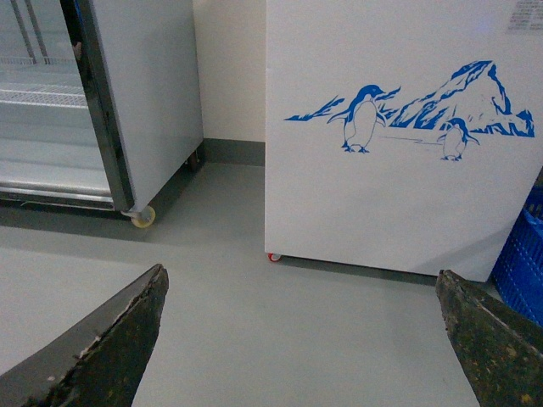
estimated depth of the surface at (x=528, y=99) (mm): 544
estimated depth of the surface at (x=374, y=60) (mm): 562
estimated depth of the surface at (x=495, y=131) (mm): 579
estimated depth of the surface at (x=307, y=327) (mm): 720
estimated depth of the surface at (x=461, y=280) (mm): 91
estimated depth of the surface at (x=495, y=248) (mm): 709
